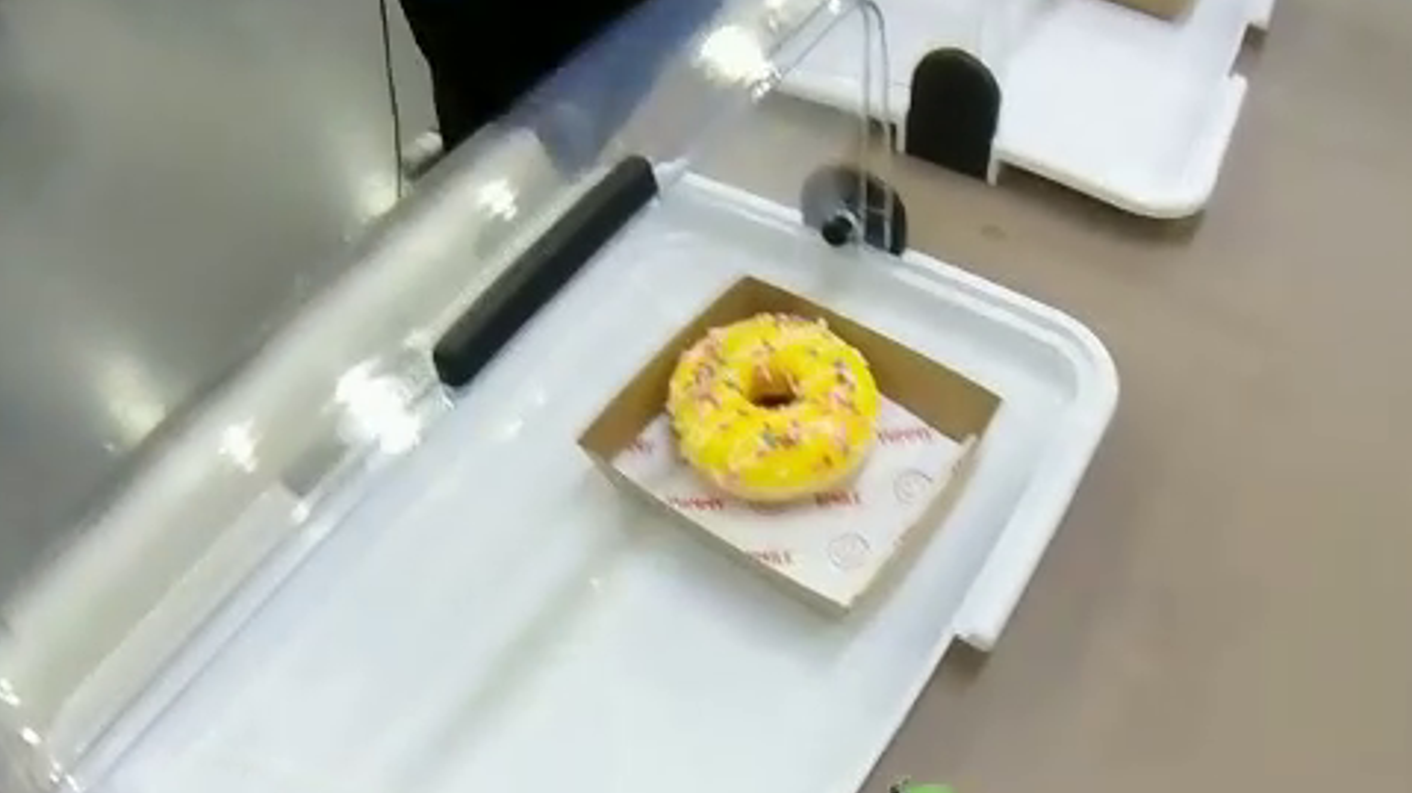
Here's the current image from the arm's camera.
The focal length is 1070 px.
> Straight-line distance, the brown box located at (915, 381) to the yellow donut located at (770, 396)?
About 6.8 centimetres.
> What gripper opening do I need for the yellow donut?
Best guess: 9.0 centimetres.
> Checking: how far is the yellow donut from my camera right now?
Around 47.0 centimetres.
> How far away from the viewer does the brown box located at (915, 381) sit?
46.4 centimetres.
